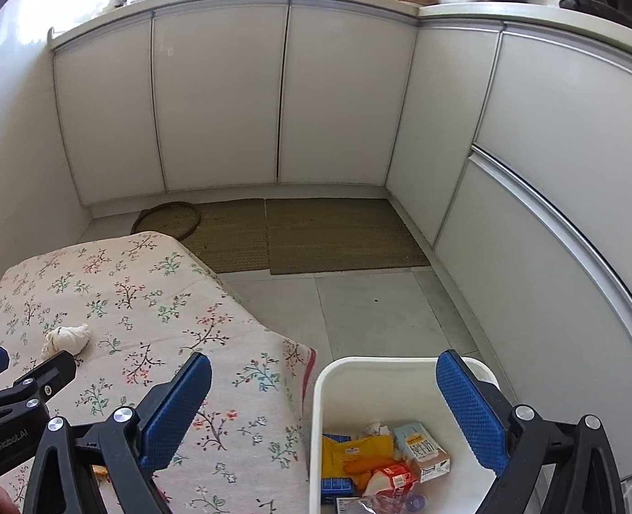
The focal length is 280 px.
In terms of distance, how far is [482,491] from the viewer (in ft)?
0.662

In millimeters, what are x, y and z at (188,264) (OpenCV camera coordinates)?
(-185, 8, 376)

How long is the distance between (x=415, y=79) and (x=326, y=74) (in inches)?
10.93

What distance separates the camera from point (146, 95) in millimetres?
644

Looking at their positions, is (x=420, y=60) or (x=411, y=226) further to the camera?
(x=411, y=226)

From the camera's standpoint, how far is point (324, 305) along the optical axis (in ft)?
2.239

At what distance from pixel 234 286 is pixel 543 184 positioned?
0.728 metres

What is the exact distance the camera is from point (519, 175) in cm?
41.3

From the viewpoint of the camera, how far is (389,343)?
0.610m

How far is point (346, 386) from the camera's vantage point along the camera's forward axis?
0.298m

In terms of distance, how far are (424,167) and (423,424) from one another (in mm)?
672

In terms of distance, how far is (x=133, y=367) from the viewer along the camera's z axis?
0.819ft

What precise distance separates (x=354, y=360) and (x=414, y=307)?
472 mm

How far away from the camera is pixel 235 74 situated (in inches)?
26.76

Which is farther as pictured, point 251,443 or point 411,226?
point 411,226

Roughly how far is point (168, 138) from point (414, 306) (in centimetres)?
90.3

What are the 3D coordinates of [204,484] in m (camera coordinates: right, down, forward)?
(-0.102, 0.198, 0.172)

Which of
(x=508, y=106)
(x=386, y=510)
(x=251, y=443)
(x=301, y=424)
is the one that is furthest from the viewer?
(x=508, y=106)

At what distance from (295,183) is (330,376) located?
0.802 metres

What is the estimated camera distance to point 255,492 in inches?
6.84

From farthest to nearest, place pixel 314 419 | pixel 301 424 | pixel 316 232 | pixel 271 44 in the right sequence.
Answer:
pixel 316 232, pixel 271 44, pixel 301 424, pixel 314 419

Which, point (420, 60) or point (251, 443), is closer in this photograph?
point (251, 443)

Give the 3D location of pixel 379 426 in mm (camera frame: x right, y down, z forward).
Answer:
(104, 278, 393)
